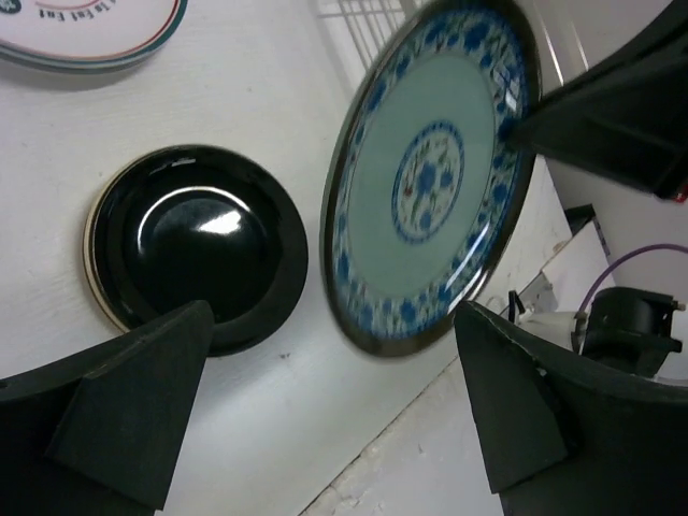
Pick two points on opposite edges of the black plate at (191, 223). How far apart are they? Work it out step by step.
Real size ≈ 15.0 cm
Edge pixels: (90, 215), (304, 278)
Size in the image = √((304 − 90)² + (278 − 215)²) = 223 px
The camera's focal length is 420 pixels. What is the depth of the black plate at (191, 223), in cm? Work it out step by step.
Depth = focal length × real size / size in the image = 420 × 15.0 / 223 = 28.3 cm
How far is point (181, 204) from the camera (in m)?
0.290
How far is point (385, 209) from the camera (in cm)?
15.9
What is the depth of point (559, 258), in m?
0.619
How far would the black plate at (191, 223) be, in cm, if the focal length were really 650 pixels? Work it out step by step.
Depth = focal length × real size / size in the image = 650 × 15.0 / 223 = 43.7 cm
